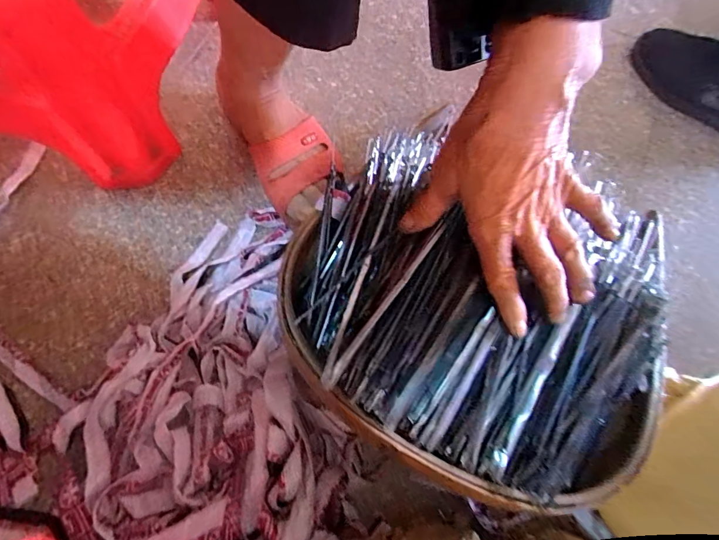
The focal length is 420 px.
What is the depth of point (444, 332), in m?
0.283
